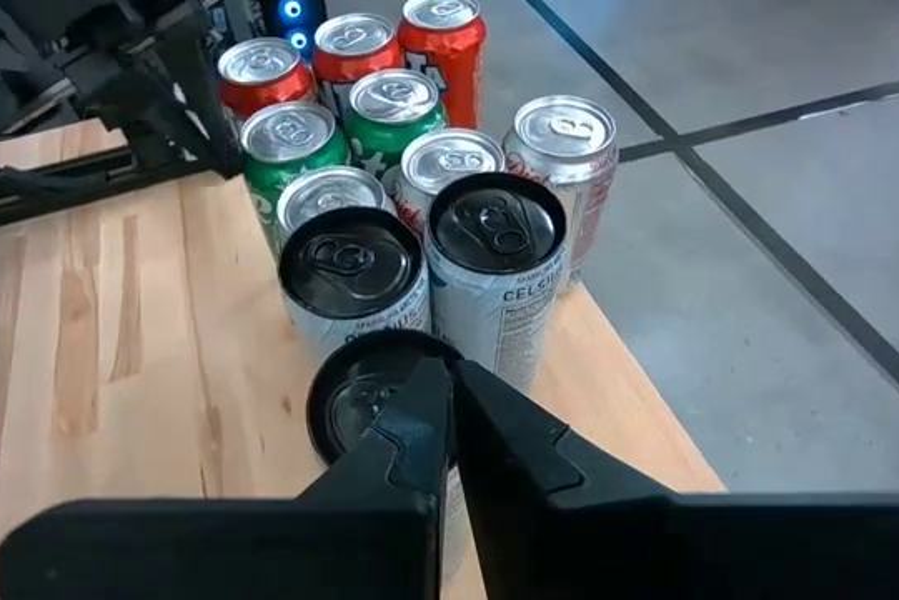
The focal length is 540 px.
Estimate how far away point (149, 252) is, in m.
0.625
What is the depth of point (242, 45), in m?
0.363
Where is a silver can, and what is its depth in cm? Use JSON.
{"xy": [498, 215], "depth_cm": 21.1}
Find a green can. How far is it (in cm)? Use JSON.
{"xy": [295, 142], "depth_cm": 30.0}
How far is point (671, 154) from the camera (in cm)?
188.9
